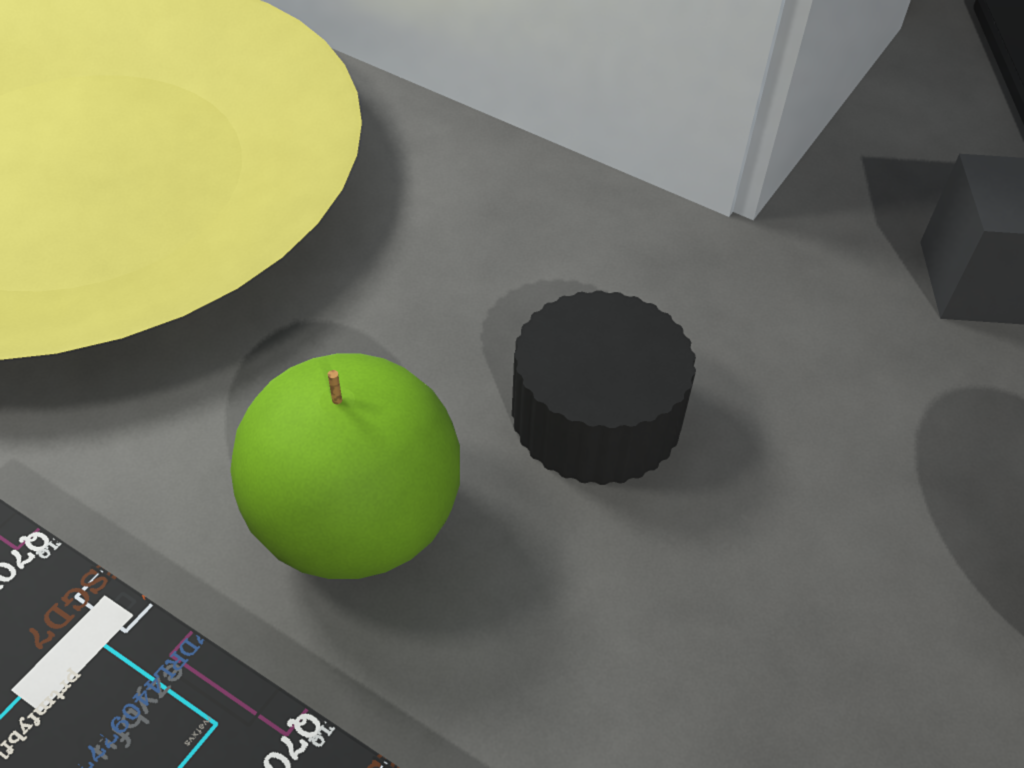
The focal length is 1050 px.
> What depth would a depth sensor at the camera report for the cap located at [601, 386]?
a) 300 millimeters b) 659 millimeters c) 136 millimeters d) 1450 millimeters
a
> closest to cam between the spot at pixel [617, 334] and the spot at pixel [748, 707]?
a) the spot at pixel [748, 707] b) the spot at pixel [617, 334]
a
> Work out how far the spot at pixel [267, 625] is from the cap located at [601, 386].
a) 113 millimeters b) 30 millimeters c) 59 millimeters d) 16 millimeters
a
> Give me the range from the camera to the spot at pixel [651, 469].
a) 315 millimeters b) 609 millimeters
a
